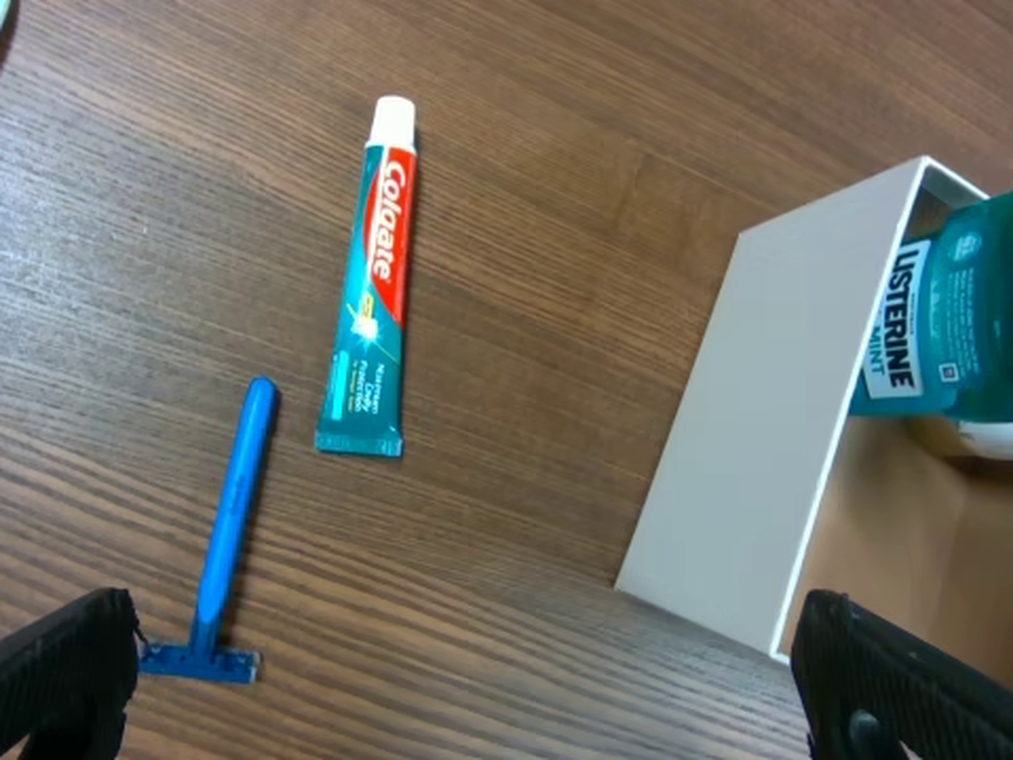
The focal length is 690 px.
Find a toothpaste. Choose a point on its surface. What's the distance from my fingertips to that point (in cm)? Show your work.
Where the fingertips would meet: at (462, 625), depth ≈ 9.5 cm
Toothpaste: at (357, 419), depth ≈ 27.0 cm
Forward = object depth − fingertip depth = 27.0 − 9.5 = 17.5 cm
Right of the fingertips ≈ -4.3 cm
Down from the fingertips ≈ -1.9 cm
Distance = √(forward² + right² + down²) = √(17.5² + (-4.3)² + (-1.9)²) = 18.1 cm
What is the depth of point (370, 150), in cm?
27.3
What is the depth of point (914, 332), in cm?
23.6
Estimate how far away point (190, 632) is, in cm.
25.5
